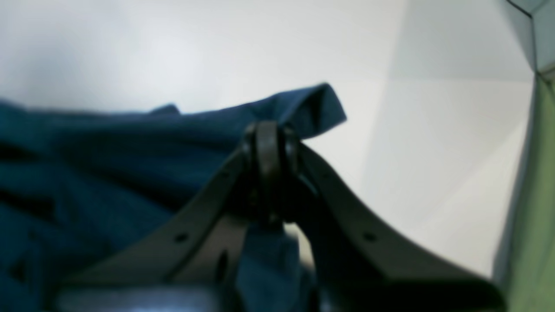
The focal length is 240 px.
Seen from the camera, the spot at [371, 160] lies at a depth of 0.218 meters.
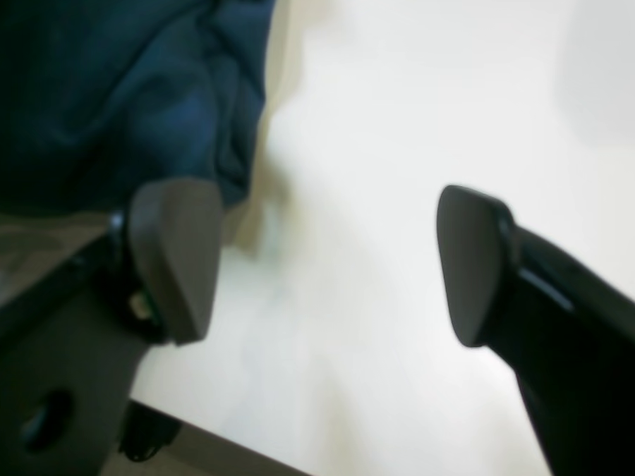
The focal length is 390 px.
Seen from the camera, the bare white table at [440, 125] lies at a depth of 0.200 meters.
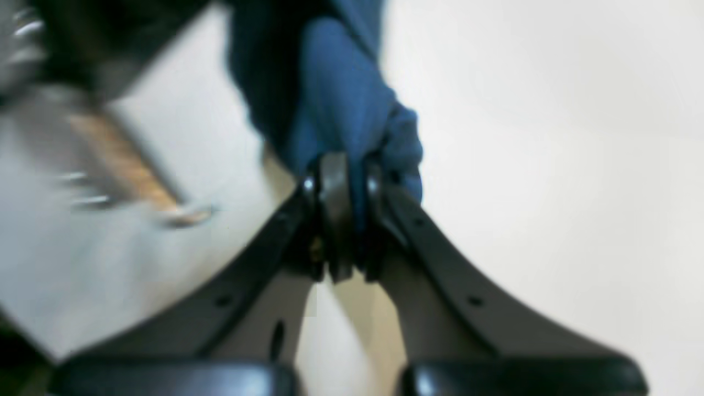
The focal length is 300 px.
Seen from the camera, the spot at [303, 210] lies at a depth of 0.092 meters.
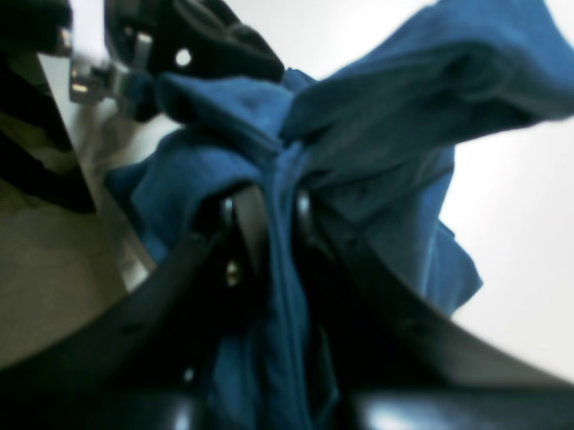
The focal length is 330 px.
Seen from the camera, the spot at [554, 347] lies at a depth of 0.189 meters.
